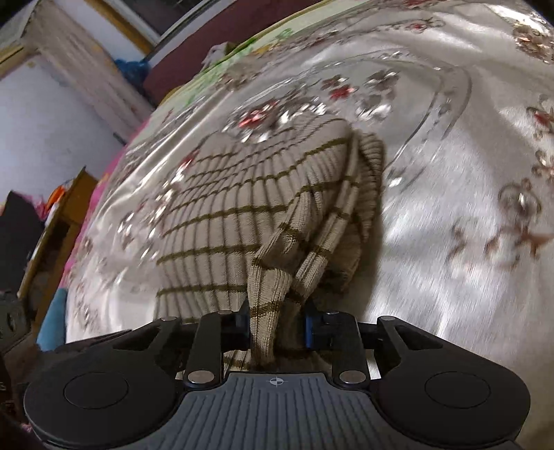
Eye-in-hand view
Which is closer: the point at [169, 259], the point at [347, 55]? The point at [169, 259].
Which of the bedspread seen at [450, 242] and the point at [363, 41] is at the greater distance from the camera? The point at [363, 41].
Depth to the point at [101, 205], please. A rough figure will do. 75 cm.
Is the point at [438, 162] less than 7 cm out from the lens? No.
Find out if the point at [276, 184] is farther than 40 cm from the camera No.
